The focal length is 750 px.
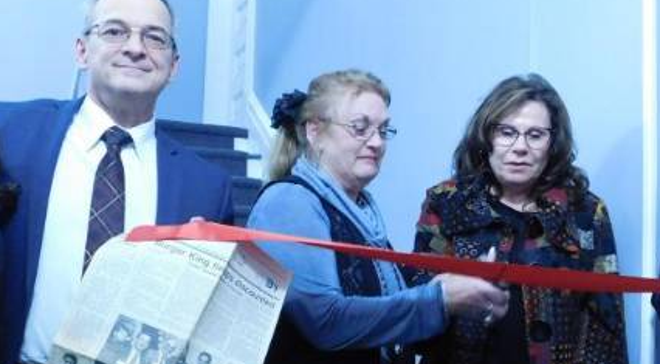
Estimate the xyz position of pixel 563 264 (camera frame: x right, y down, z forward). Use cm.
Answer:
(56, 20, 177)

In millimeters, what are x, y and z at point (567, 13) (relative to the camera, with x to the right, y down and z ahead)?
(762, -540, 2374)

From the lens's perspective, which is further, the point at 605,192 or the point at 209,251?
the point at 605,192

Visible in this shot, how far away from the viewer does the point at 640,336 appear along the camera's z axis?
2020 millimetres

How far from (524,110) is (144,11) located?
36.5 inches

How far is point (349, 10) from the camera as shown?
384 cm

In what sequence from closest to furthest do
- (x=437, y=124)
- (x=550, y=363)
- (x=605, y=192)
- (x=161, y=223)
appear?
(x=161, y=223) < (x=550, y=363) < (x=605, y=192) < (x=437, y=124)

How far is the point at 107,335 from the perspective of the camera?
3.85 feet

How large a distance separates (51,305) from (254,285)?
0.37m

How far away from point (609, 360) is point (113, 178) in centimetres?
121

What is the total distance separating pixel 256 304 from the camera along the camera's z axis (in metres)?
1.25

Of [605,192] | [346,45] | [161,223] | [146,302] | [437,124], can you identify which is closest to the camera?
[146,302]

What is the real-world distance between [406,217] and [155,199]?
191 cm

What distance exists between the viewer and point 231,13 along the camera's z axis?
4.98 meters

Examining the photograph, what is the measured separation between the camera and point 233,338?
1.22 meters

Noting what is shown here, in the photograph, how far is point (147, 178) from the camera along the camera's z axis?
4.80ft

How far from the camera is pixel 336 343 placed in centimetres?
135

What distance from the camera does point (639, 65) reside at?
208 cm

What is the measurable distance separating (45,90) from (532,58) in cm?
324

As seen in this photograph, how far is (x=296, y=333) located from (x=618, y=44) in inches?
53.2

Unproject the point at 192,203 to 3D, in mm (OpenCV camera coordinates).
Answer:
(-265, 42, 1470)

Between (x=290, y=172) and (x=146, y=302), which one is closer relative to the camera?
(x=146, y=302)

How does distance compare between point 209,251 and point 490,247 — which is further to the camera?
point 490,247
